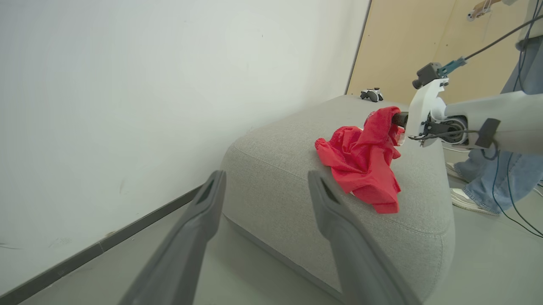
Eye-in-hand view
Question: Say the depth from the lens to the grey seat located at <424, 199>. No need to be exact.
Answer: Looks like 0.39 meters.

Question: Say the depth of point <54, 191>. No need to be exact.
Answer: Looks like 0.45 meters.

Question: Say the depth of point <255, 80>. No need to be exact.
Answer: Looks like 0.89 meters.

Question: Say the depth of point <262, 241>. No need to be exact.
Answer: Looks like 0.53 meters.

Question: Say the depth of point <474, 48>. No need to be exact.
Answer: Looks like 1.11 meters.

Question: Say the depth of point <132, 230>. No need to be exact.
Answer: Looks like 0.65 meters.

